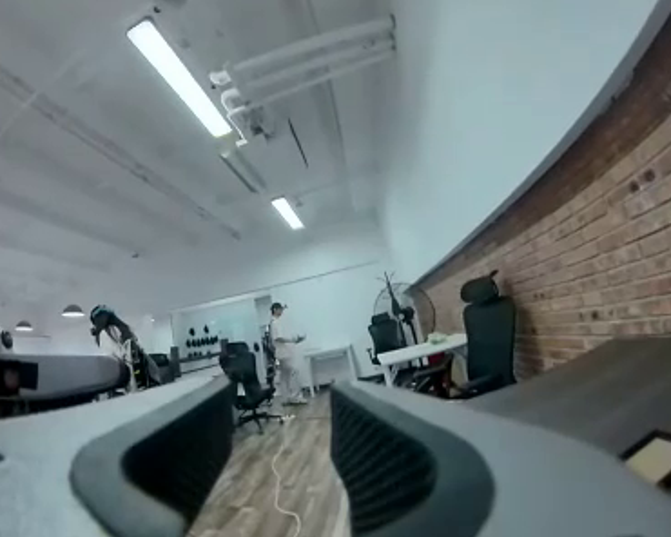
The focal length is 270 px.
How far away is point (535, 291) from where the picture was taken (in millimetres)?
1347

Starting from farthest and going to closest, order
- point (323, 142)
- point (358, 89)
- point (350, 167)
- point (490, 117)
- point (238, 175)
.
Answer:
point (350, 167), point (323, 142), point (238, 175), point (358, 89), point (490, 117)

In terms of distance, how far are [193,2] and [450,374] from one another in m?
3.286

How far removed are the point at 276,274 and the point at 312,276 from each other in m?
0.677

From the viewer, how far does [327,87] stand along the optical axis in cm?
227.1

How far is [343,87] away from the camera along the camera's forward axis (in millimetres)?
2329

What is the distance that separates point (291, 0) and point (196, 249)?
4.687m

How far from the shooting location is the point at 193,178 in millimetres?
3385

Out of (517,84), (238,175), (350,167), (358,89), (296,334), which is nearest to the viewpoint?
(517,84)

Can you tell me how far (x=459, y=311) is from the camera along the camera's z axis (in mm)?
2651

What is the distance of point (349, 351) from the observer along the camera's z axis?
15.647 feet

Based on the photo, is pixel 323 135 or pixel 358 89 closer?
pixel 358 89

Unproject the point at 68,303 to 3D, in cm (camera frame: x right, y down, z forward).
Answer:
(-599.9, 92.2, 448.9)

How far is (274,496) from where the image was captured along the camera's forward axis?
64.69 inches

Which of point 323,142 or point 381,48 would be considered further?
point 323,142

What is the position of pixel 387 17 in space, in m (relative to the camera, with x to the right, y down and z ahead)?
(0.418, -1.657, 1.452)

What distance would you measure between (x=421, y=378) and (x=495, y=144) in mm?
1533

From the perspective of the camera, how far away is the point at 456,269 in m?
2.487

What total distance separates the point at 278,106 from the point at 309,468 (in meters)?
3.264

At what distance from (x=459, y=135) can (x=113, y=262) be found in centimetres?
649.9

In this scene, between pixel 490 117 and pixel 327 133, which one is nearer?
pixel 490 117

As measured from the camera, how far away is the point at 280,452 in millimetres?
2454

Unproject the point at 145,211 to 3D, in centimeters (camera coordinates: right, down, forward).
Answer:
(-297.8, -89.8, 366.0)
